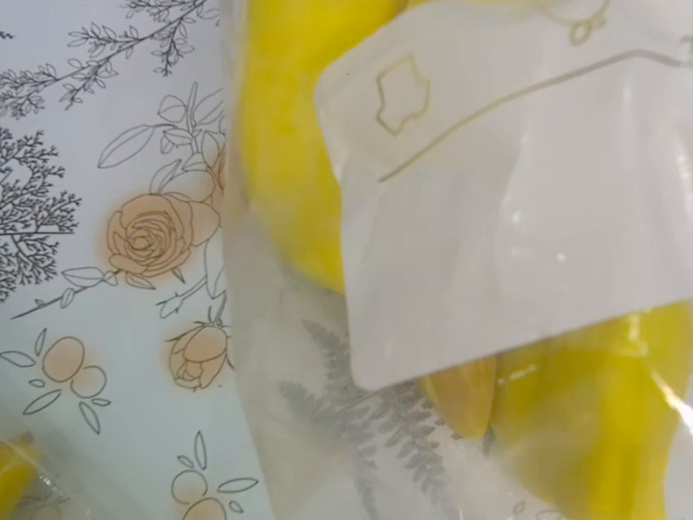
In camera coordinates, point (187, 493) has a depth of 162mm.
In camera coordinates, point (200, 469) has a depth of 164mm.
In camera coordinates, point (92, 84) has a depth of 203mm.
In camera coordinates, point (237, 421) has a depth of 169mm.
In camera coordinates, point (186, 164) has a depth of 194mm.
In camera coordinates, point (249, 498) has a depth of 162mm.
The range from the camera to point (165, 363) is 174mm.
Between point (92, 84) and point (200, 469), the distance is 125mm.
